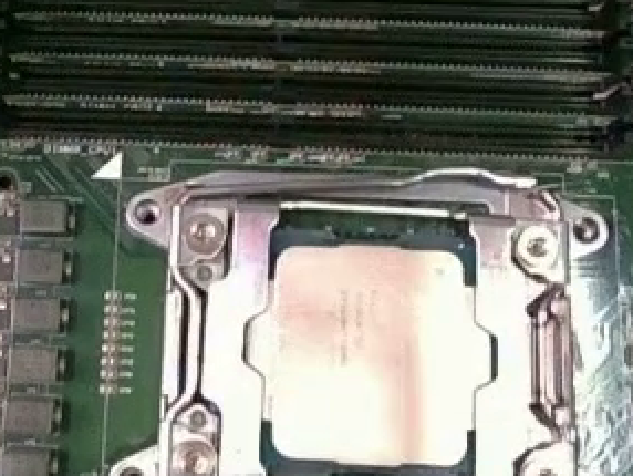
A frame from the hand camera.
the camera and the surface at (313, 282) more than 40 centimetres apart? (Y/N) -> N
the camera and the cpu located at (375, 355) more than 25 centimetres apart? (Y/N) -> N
the camera and the surface at (574, 253) more than 46 centimetres apart? (Y/N) -> N
the camera and the surface at (421, 339) more than 11 centimetres apart? (Y/N) -> Y
the camera and the surface at (131, 36) more than 10 centimetres apart? (Y/N) -> Y
